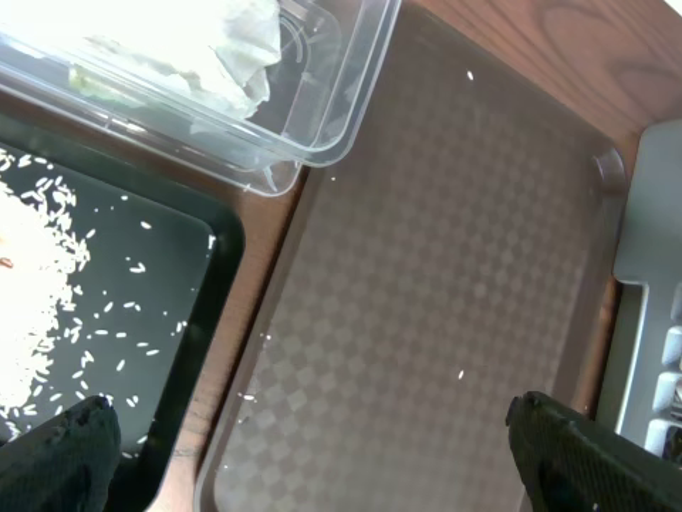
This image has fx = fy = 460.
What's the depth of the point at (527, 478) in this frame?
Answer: It's 9.2 cm away.
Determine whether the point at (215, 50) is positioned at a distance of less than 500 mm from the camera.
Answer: yes
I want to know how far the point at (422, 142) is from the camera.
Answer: I'd say 36.5 cm.
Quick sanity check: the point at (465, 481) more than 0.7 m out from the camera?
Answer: no
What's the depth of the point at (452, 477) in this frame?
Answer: I'd say 37.7 cm.
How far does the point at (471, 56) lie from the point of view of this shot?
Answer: Close to 38.1 cm.
